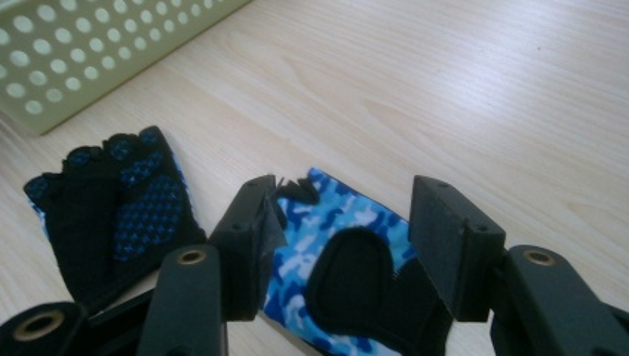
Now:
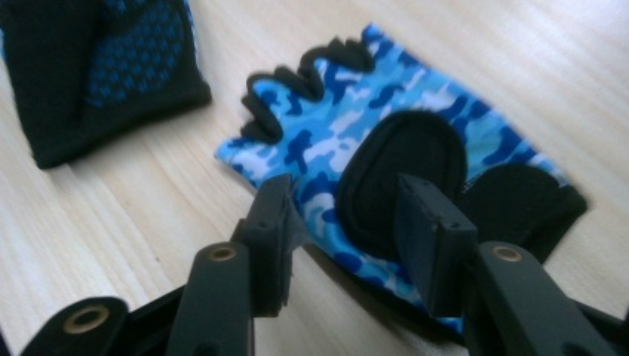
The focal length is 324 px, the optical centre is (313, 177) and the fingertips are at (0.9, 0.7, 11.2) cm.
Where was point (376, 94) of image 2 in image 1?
[323, 219]
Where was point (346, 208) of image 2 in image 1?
[313, 303]
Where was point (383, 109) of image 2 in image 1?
[330, 229]
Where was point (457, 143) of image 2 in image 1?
[383, 245]
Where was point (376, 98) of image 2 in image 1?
[323, 222]
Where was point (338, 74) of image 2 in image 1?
[295, 209]
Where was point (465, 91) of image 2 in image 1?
[382, 208]
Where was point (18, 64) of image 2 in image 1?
[61, 238]
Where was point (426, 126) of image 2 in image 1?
[360, 237]
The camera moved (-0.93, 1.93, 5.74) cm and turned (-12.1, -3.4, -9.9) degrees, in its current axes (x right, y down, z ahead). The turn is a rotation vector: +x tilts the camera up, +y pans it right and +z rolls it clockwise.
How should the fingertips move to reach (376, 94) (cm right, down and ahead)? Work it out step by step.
Same point in image 1: (323, 219)
Lens distortion: small
With the camera's turn undone = (323, 219) rotated by (12.1, 3.4, 9.9) degrees = (341, 153)
Disparity in y = 153 - 94 = 59 px
Pixels from centre = 153 - 177 = -24 px
Depth = (focal length * move down - pixels from centre * move ahead) / disparity = (324 * 1.93 - (-24) * 5.74) / 59 = (625.32 - (-137.76)) / 59 = 763.08 / 59 = 12.9 cm
Right of the camera = (x - centre x) * depth / focal length = (376 - 313) * 12.9 / 324 = 2.5 cm
Down from the camera = (y - centre y) * depth / focal length = (94 - 177) * 12.9 / 324 = -3.3 cm
Offset = (right, down, depth) - fingertips = (2.5, -3.3, 12.9) - (0.9, 0.7, 11.2) = (1.6, -4.0, 1.7) cm
Between the fingers? no
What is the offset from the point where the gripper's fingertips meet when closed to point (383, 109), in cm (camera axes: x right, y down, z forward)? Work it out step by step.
Same point in image 1: (330, 229)
Lens distortion: small
With the camera's turn undone = (330, 229) rotated by (12.1, 3.4, 9.9) degrees = (346, 164)
Disparity in y = 164 - 109 = 55 px
Pixels from centre = 164 - 177 = -13 px
Depth = (focal length * move down - pixels from centre * move ahead) / disparity = (324 * 1.93 - (-13) * 5.74) / 55 = (625.32 - (-74.62)) / 55 = 699.94 / 55 = 12.7 cm
Right of the camera = (x - centre x) * depth / focal length = (383 - 313) * 12.7 / 324 = 2.7 cm
Down from the camera = (y - centre y) * depth / focal length = (109 - 177) * 12.7 / 324 = -2.7 cm
Offset = (right, down, depth) - fingertips = (2.7, -2.7, 12.7) - (0.9, 0.7, 11.2) = (1.8, -3.4, 1.5) cm
Between the fingers? no
